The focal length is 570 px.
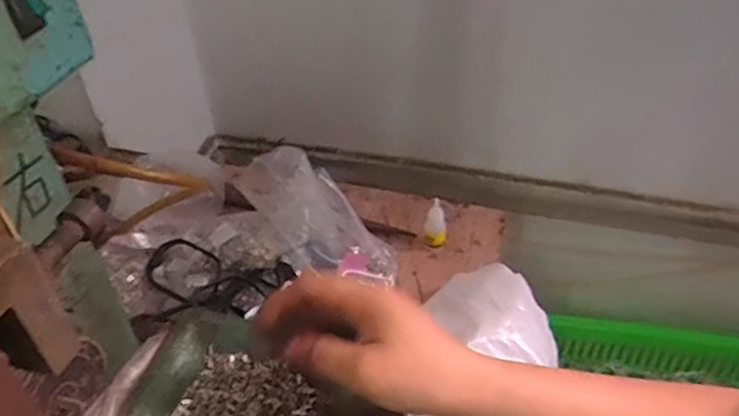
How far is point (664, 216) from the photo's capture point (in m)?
1.531

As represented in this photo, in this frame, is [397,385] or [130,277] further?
[130,277]

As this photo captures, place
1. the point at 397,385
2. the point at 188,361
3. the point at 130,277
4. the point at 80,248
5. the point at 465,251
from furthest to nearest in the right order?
the point at 465,251 → the point at 130,277 → the point at 188,361 → the point at 80,248 → the point at 397,385

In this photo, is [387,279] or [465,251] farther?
[465,251]

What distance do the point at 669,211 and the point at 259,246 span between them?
51.17 inches

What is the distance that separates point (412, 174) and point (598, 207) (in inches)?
22.72

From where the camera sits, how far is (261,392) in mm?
437

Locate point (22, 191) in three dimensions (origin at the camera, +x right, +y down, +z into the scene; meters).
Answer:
(-0.192, -0.009, 0.316)

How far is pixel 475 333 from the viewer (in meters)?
0.550

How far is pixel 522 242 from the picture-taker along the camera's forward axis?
5.580ft

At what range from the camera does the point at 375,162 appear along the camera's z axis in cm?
179.4

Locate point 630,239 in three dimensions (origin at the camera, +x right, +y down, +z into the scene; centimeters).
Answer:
(71.2, 8.6, 156.3)

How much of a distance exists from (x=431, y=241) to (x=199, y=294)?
0.983 feet

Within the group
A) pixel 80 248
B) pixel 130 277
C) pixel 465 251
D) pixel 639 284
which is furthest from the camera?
pixel 639 284

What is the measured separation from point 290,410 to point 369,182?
1494mm

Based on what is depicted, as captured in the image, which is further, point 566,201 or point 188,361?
point 566,201

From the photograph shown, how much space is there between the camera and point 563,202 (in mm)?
1795

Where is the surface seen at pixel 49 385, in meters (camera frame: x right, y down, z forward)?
(-0.205, 0.114, 0.366)

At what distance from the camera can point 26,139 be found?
31.4cm

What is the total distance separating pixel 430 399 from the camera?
0.342 m

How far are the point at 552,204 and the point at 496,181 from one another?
0.214 meters

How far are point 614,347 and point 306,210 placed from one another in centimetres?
115.1

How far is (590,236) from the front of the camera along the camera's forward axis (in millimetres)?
1615
